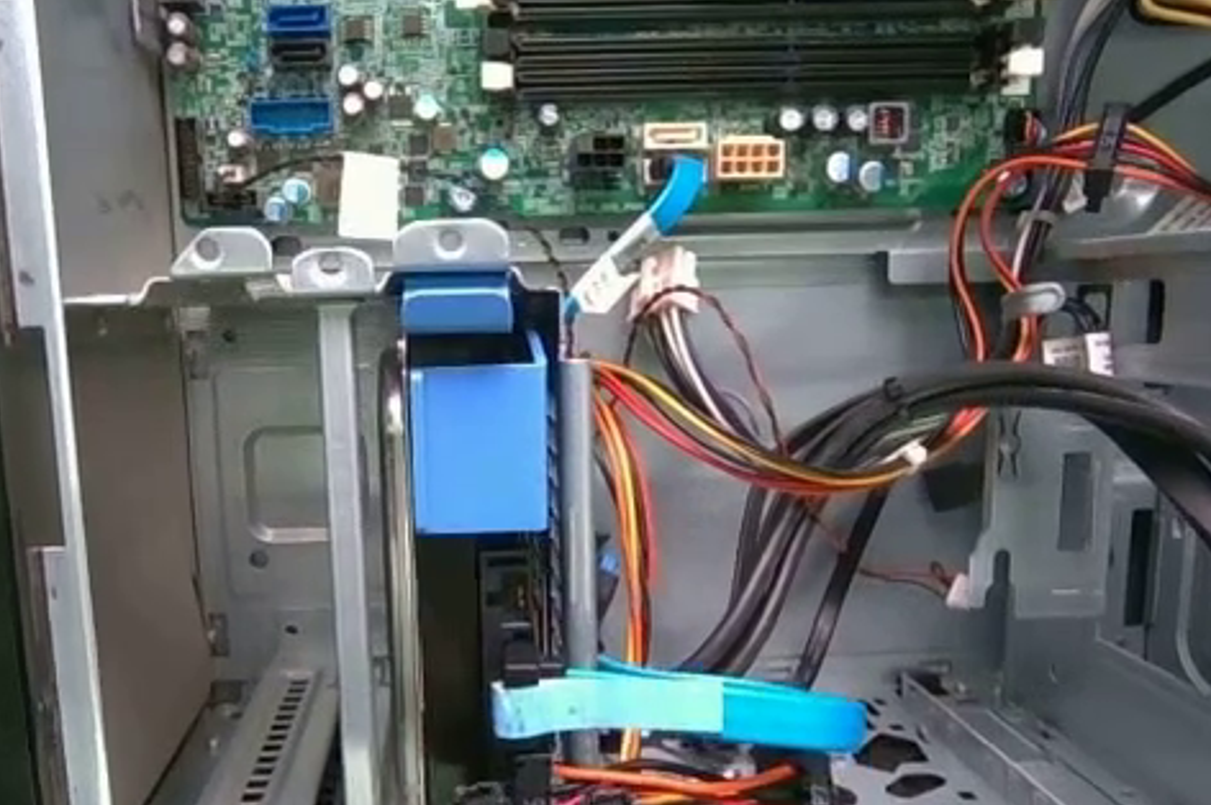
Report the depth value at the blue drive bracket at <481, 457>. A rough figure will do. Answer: 16 cm
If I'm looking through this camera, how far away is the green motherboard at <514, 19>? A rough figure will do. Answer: 27 cm
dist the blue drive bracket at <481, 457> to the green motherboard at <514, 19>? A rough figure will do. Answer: 17 cm
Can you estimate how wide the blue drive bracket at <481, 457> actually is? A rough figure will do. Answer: 2 cm
